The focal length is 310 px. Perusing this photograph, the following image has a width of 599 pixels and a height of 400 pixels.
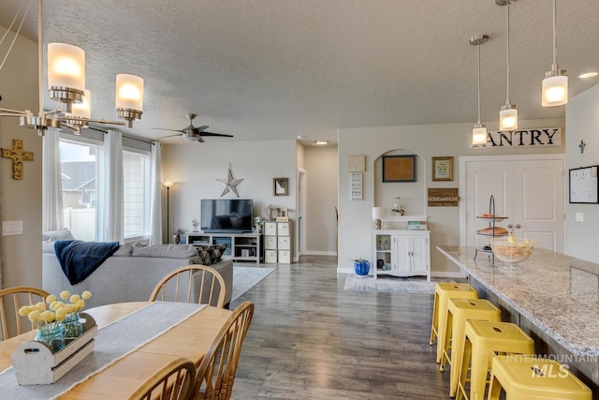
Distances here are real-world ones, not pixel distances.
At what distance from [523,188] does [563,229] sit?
0.88 m

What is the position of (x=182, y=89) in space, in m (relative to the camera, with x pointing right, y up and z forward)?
(-1.41, 1.33, 3.76)

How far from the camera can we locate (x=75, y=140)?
5.32 m

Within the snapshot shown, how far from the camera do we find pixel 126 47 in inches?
107

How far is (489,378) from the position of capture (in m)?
2.31

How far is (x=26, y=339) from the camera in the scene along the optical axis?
140 centimetres

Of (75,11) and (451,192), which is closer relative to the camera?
(75,11)

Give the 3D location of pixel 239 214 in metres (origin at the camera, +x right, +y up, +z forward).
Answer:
(-1.35, -0.31, 6.97)

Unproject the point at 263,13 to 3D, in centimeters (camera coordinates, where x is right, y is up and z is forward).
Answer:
(-26, 135, 225)

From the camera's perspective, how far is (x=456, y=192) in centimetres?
541

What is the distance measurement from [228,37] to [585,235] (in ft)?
15.5

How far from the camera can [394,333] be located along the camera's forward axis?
315 centimetres

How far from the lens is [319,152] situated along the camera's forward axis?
7934 millimetres

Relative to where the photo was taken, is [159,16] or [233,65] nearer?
[159,16]

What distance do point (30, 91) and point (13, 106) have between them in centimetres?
21

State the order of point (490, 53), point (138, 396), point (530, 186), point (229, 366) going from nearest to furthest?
1. point (138, 396)
2. point (229, 366)
3. point (490, 53)
4. point (530, 186)

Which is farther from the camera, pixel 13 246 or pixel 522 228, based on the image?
pixel 522 228

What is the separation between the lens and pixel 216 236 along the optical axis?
272 inches

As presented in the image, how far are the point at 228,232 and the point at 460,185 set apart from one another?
15.5 feet

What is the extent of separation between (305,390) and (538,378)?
148 cm

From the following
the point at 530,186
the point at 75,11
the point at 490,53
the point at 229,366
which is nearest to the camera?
the point at 229,366

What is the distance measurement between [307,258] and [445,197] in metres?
3.42

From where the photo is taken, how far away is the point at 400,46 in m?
2.74
